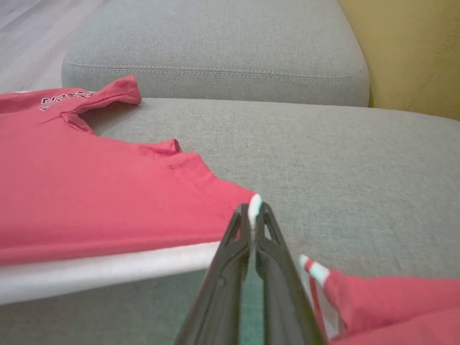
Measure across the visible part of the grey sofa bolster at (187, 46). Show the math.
Real span ~ 50.5 cm
Edge pixels: (74, 41), (362, 54)
Span in pixels = sqrt((362 - 74)**2 + (54 - 41)**2) = 288 px
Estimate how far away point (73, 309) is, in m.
0.13
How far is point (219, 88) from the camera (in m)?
0.38
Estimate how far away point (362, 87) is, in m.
0.40
